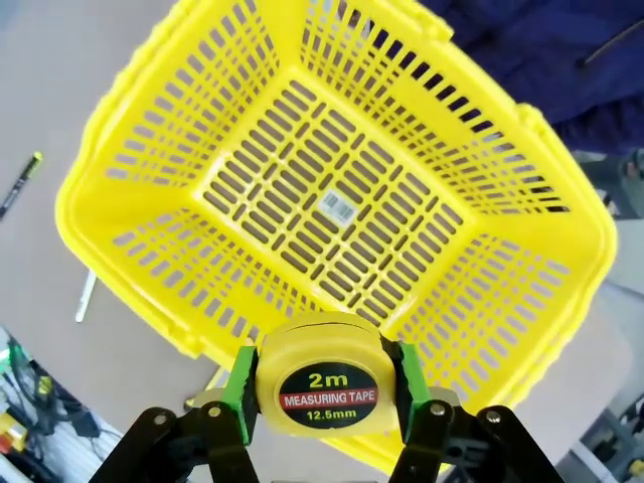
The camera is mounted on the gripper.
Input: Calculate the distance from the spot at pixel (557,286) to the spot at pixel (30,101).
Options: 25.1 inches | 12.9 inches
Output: 25.1 inches
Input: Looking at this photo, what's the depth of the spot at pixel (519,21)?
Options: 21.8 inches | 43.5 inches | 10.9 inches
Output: 10.9 inches
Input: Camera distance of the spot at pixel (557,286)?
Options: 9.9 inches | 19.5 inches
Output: 9.9 inches
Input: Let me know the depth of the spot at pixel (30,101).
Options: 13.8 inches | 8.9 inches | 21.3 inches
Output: 13.8 inches
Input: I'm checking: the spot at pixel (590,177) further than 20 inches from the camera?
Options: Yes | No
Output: Yes
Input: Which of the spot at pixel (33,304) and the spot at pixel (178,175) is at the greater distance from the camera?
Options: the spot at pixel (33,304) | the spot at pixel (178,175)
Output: the spot at pixel (33,304)
